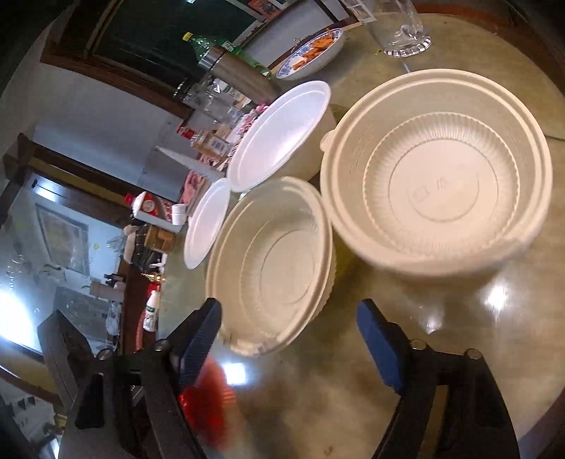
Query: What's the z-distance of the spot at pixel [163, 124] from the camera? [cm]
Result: It's roughly 132.1 centimeters from the lens.
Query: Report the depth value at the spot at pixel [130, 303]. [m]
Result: It's 1.103 meters away.
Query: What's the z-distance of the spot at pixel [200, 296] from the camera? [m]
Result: That's 0.396 meters.
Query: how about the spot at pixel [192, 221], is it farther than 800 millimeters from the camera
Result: no
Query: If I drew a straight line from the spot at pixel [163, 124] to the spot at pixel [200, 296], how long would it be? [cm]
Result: Around 161.6 centimeters.
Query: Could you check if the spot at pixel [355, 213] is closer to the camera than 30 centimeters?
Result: yes
